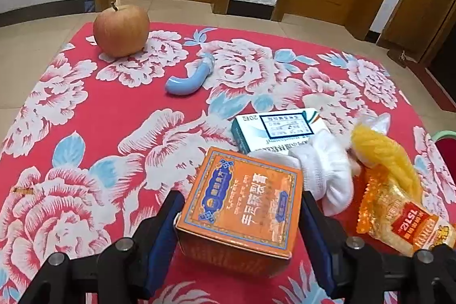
Input: What's the grasp width for the orange carton?
Output: 4.8 centimetres wide.
Input: Tell me how far into the scene the orange carton sits, measured from the camera.
Output: 9.6 centimetres.
